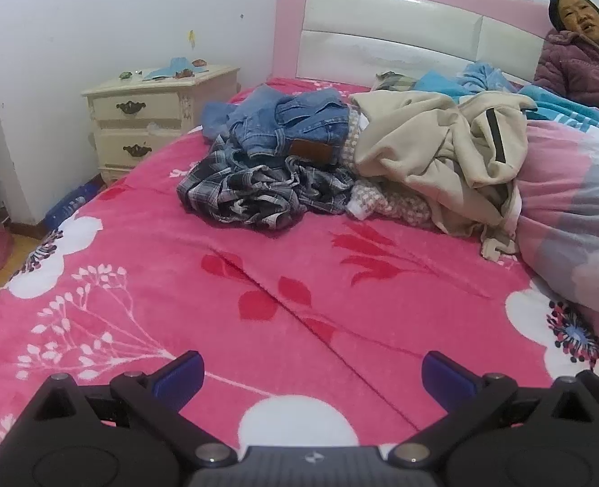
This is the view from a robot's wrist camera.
the beige hooded sweatshirt at pixel x=437, y=152–pixel x=329, y=352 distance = 32 cm
depth to the beige hooded sweatshirt at pixel x=437, y=152 = 44 cm
range to the dark plaid cotton shirt at pixel x=256, y=190 = 45 cm
pixel x=524, y=402 camera distance = 8 cm
estimated depth of the pink floral fleece bedspread at pixel x=265, y=292 = 38 cm
